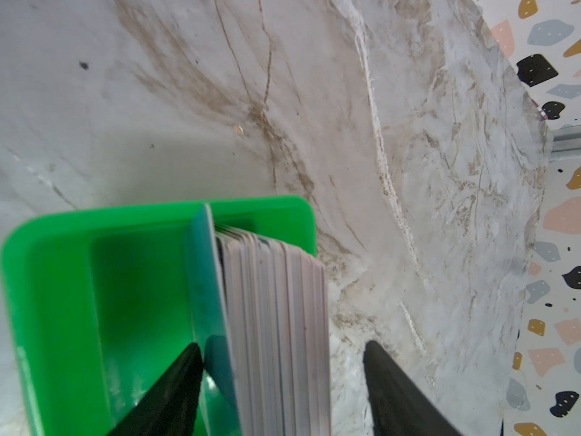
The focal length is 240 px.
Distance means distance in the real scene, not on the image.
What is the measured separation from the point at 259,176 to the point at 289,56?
6.7 cm

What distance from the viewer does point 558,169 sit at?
0.424m

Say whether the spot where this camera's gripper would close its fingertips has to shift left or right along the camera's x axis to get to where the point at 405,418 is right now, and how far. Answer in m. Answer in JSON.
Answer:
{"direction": "right", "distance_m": 0.034}

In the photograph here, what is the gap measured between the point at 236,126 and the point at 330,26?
90mm

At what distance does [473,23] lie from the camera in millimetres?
242

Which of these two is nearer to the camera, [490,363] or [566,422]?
[490,363]

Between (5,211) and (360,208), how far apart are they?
0.177m

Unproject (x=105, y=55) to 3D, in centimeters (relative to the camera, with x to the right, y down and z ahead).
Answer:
(-7.4, -6.1, 9.6)

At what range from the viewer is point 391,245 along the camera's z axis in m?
0.197

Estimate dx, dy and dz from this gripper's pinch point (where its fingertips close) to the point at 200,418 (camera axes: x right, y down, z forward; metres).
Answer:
(-0.034, 0.027, 0.005)

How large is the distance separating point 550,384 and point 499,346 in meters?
0.141

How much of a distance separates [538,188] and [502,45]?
0.199 m

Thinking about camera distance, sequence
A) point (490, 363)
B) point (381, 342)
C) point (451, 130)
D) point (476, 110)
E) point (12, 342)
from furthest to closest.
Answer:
point (490, 363), point (476, 110), point (451, 130), point (381, 342), point (12, 342)

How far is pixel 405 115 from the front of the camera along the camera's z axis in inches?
7.73

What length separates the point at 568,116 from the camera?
379 mm

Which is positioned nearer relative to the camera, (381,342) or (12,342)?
(12,342)

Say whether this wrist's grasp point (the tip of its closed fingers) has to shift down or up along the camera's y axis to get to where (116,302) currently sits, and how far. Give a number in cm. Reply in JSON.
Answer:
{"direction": "up", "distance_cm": 1.7}

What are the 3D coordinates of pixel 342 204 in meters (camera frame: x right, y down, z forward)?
(0.035, -0.009, 0.167)

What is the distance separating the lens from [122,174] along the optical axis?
0.101 metres

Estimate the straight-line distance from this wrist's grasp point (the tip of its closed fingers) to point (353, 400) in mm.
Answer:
131

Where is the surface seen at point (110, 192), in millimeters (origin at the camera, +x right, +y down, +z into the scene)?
(-75, -10, 100)

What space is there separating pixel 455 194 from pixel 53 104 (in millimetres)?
296

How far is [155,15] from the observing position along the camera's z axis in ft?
0.340

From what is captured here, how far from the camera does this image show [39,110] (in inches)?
3.42

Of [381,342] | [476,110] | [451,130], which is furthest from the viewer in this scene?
[476,110]

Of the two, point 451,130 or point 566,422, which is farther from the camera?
point 566,422

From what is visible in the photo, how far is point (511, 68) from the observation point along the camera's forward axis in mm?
293
